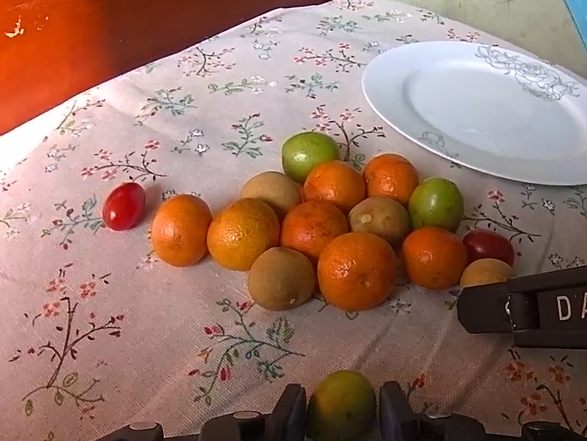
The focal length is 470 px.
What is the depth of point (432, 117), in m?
0.307
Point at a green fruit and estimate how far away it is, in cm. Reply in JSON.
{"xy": [435, 204], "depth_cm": 21.6}
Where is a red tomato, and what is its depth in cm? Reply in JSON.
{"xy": [126, 204], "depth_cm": 21.8}
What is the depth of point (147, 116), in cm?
29.8
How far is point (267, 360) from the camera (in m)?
0.183
